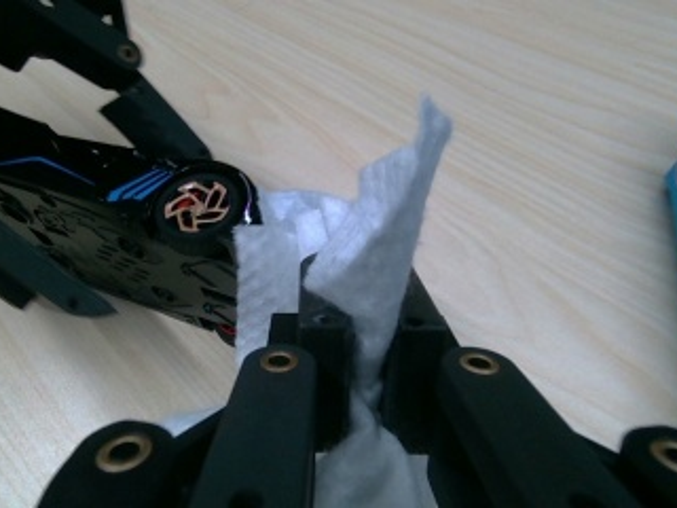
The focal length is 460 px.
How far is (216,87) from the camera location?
0.829ft

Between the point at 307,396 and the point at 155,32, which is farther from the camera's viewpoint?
the point at 155,32

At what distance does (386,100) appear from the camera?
9.63 inches

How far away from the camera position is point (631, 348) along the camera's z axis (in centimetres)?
16.3

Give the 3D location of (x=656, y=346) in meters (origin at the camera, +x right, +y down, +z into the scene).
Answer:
(0.108, 0.031, 0.164)

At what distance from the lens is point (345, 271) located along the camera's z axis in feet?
0.27

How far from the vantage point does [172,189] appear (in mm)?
114

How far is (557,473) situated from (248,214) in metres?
0.07

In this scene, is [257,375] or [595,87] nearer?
[257,375]

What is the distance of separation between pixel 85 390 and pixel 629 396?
179mm

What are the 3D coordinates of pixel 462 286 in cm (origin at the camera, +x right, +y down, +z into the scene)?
(4.6, 1.2, 17.7)

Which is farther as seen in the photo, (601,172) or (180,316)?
(601,172)

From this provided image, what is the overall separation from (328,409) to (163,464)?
0.103ft

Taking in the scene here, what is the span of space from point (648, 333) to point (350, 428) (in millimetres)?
137

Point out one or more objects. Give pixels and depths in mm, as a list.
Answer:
- car [113, 212]: 111 mm
- crumpled wipe [367, 231]: 81 mm

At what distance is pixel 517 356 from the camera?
161mm

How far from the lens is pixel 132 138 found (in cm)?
14.8

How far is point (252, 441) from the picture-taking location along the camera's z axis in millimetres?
53
